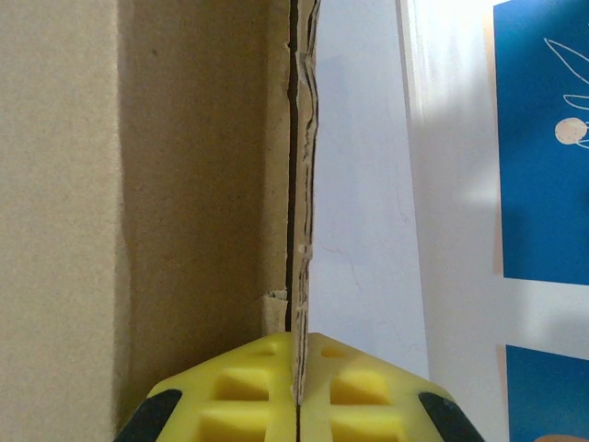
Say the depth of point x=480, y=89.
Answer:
The camera is 22 inches from point x=480, y=89.
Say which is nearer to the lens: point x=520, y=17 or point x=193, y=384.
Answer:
Point x=193, y=384 is closer to the camera.
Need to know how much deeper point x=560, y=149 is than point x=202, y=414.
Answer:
About 18 inches.
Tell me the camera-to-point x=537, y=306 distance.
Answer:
Somewhere near 23 inches.
